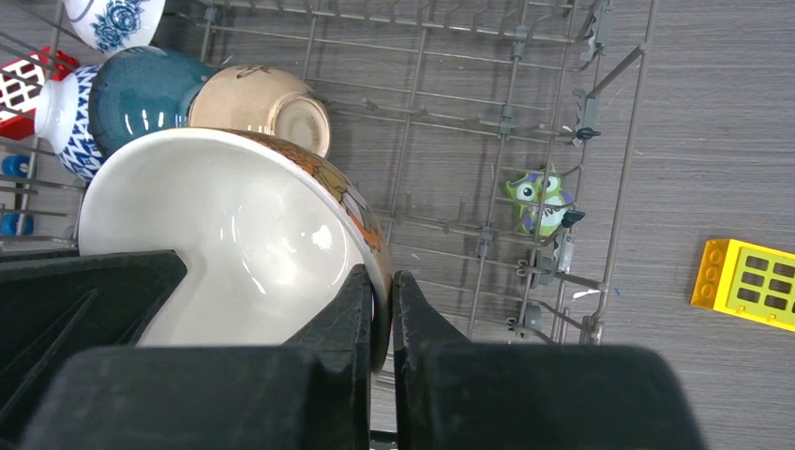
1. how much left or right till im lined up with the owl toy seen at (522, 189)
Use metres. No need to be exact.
right: 0.13 m
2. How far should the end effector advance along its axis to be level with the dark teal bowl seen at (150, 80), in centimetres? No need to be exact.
about 20 cm
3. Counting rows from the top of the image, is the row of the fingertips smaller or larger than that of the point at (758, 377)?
smaller
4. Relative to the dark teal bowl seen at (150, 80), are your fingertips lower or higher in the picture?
lower
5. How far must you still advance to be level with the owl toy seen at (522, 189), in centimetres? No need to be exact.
about 19 cm
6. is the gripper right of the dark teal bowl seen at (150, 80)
yes
